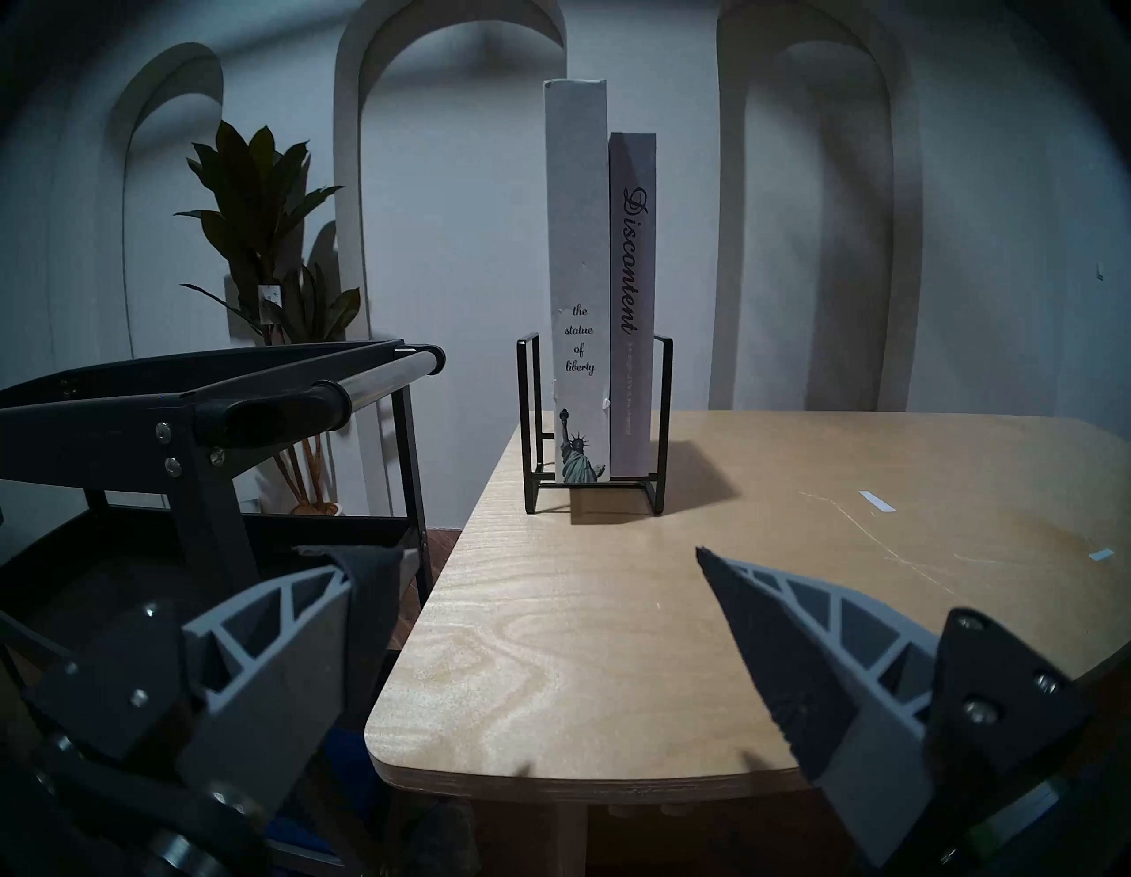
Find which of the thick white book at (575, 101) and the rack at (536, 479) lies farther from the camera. The rack
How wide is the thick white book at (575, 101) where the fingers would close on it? Approximately 3.9cm
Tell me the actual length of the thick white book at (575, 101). Approximately 26.8cm
